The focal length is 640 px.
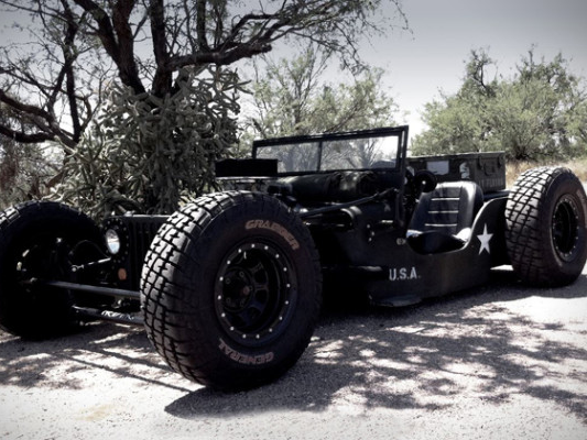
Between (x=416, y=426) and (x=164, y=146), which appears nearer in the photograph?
(x=416, y=426)

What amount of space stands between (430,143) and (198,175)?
75.4 feet

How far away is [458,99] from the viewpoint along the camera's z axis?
3051cm

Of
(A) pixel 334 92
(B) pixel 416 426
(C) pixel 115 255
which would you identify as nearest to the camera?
(B) pixel 416 426

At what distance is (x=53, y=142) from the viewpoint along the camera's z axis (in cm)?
874

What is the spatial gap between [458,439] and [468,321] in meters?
2.14

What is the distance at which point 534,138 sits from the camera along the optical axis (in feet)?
80.5

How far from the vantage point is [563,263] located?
5.80 meters

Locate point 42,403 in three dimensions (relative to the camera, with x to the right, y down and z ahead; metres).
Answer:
(-1.29, 0.95, 3.30)

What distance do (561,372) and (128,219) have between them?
2744 mm

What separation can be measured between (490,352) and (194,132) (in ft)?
13.2

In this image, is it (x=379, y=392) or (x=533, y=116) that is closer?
(x=379, y=392)

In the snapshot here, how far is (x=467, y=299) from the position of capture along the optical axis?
553 centimetres

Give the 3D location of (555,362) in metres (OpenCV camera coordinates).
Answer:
(1.49, 0.81, 3.67)

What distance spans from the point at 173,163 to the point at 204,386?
3.83 meters

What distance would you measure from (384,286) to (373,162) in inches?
43.6

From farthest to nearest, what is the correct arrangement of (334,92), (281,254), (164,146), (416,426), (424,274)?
(334,92) > (164,146) > (424,274) > (281,254) > (416,426)

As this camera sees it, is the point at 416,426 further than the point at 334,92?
No

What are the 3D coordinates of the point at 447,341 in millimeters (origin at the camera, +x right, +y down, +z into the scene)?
(996, 787, 4177)

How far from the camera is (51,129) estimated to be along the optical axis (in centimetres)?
901

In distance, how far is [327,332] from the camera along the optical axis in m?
4.50

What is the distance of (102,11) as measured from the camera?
7.29 meters

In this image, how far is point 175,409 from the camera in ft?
10.2
